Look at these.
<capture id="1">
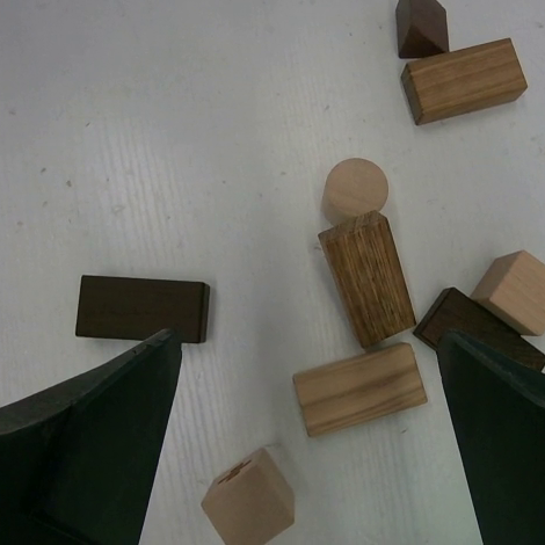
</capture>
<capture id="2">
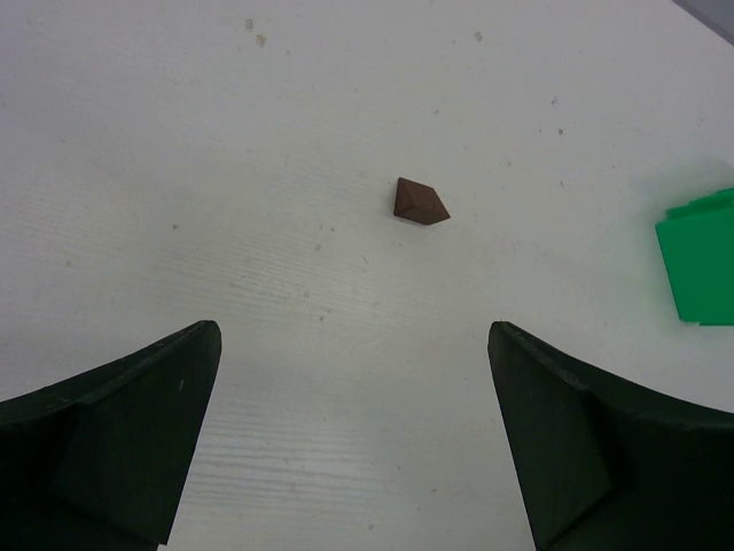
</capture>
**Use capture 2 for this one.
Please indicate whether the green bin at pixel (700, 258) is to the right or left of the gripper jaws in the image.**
right

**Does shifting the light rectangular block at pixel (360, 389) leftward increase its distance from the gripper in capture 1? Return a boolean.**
False

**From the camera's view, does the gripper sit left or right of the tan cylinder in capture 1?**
left

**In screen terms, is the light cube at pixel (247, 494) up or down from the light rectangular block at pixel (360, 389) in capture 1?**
down

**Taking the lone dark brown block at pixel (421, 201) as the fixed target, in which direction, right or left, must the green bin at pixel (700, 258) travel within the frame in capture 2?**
left

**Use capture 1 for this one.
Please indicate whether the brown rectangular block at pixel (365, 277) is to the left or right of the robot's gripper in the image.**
right

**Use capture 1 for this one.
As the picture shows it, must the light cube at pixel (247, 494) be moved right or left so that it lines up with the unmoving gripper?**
right

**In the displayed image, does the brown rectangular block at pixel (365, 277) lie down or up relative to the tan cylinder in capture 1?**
down

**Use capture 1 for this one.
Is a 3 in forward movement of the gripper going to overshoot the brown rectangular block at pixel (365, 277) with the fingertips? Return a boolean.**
True

